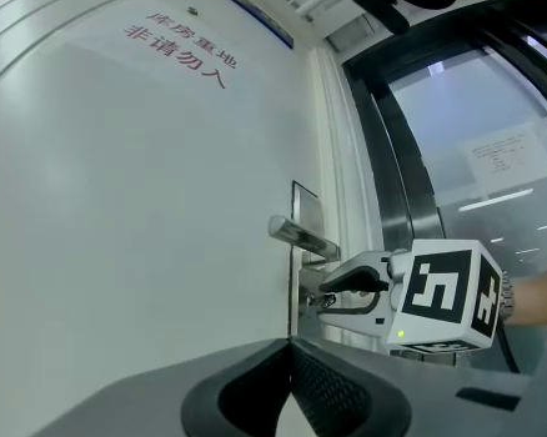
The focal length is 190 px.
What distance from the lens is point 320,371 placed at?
0.068m

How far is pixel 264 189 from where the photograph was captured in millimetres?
271

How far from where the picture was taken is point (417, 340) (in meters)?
0.090

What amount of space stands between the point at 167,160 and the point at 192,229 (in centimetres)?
7.8

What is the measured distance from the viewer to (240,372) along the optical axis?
0.206 ft

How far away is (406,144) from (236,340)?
88.8 centimetres

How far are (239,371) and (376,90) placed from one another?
4.129 feet

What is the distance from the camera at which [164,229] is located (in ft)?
0.542

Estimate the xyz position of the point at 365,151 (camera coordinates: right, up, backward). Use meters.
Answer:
(0.312, 0.239, -0.606)

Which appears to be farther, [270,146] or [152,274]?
[270,146]

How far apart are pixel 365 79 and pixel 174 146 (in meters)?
1.220

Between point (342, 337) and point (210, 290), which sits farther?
point (342, 337)

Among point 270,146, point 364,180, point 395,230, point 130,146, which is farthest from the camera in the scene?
point 395,230

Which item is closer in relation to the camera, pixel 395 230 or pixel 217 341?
pixel 217 341

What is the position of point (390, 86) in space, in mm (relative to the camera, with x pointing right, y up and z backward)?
(607, 737, -834)

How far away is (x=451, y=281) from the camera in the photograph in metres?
0.089

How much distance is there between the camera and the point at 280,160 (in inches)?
12.39

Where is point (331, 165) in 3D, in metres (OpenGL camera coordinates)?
(0.122, 0.115, -0.391)

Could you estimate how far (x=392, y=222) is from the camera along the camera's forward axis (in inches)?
21.55

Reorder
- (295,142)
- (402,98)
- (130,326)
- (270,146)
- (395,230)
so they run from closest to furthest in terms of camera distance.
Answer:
(130,326) < (270,146) < (295,142) < (395,230) < (402,98)

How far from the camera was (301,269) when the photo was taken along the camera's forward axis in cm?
25.9

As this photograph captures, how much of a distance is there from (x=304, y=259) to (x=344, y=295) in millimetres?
109

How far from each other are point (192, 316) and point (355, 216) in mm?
335
